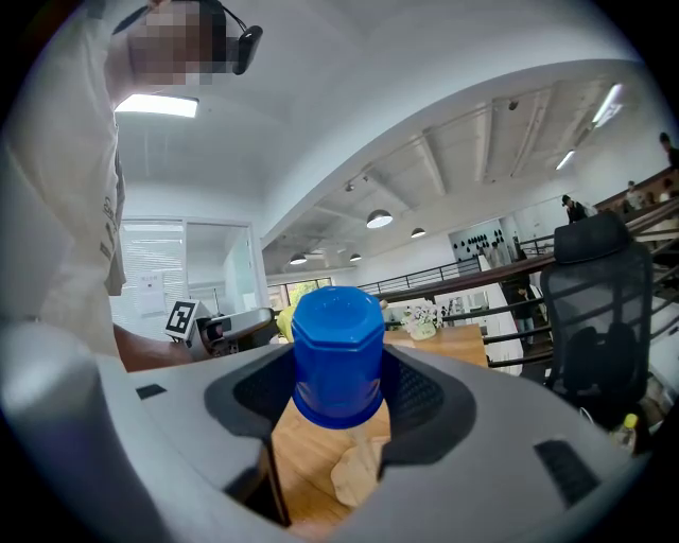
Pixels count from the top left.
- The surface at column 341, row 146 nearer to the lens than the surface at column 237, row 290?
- yep
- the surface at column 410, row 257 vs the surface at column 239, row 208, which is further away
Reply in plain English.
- The surface at column 410, row 257 is the farther one.
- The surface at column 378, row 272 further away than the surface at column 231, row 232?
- yep
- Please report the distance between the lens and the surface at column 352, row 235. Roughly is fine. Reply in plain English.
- It's about 6.8 m away.
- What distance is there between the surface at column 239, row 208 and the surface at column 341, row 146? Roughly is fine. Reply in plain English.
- My estimate is 1.9 m.
